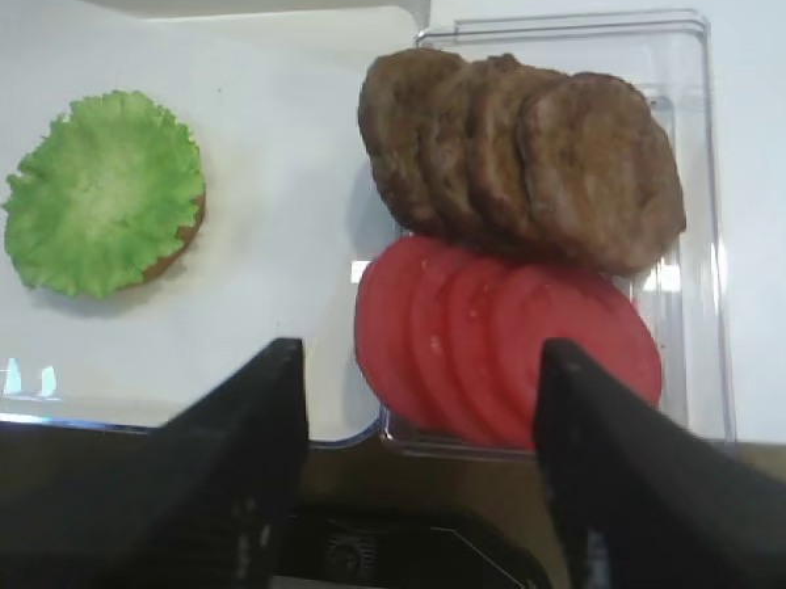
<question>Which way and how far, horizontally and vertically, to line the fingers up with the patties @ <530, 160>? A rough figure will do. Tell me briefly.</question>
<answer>4 cm right and 1 cm up should do it.</answer>
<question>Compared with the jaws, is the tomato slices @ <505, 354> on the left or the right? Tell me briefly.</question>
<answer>Should be right.</answer>
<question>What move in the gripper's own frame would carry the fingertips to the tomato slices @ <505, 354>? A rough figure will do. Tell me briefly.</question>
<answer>Go 3 cm right, 6 cm down and 11 cm forward.</answer>
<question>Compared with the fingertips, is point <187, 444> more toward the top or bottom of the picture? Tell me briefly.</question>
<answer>Point <187, 444> is closer to the bottom edge than the fingertips.</answer>
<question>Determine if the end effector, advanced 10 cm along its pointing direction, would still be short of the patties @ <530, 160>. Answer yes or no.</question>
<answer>yes</answer>
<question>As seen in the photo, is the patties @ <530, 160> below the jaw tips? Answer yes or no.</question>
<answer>No.</answer>
